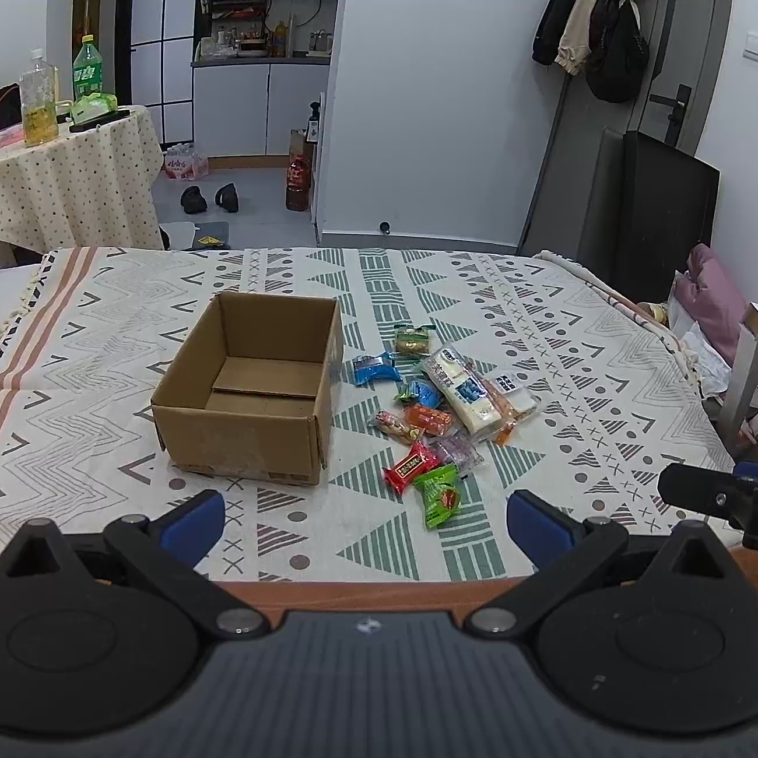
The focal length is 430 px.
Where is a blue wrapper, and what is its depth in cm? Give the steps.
Location: (367, 367)
Edge pixels: (354, 371), (394, 366)
Span in pixels = √((394 - 354)² + (371 - 366)²) = 40 px
Physical span ≈ 5.1 cm
Depth = focal length × physical span / span in pixels = 430 × 5.1 / 40 = 54.8 cm
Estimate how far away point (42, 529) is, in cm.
7.2
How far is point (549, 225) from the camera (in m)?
1.636
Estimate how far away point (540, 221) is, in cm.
170.0
